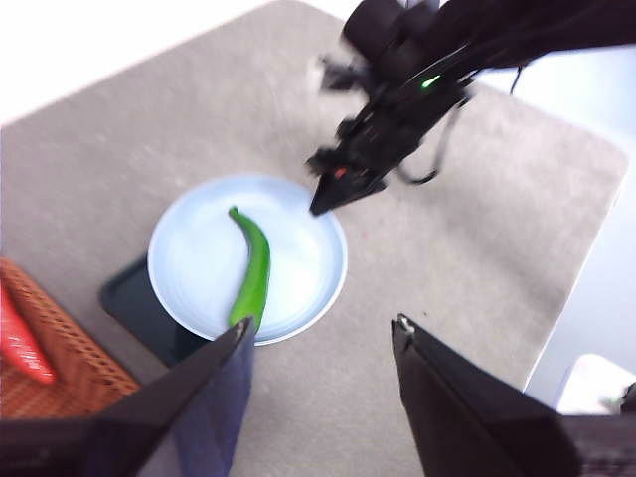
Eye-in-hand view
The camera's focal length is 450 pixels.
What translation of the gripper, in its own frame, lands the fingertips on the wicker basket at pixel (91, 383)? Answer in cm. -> 21.0 cm to the left, then 19.2 cm down, then 22.2 cm forward.
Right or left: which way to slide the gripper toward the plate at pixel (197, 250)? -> Left.
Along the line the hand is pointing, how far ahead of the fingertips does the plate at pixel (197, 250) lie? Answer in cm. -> 38.4 cm.
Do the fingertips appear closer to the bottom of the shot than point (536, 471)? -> No.
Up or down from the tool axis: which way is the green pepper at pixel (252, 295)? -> Down.
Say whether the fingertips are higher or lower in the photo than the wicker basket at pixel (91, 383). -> Higher.
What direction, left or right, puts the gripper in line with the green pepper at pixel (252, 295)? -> Left.
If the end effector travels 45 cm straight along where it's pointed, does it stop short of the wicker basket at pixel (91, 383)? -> No.
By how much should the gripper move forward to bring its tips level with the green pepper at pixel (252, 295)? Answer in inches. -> 12.4 in.
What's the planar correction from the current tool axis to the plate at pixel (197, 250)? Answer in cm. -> 15.2 cm to the left, then 12.9 cm down.
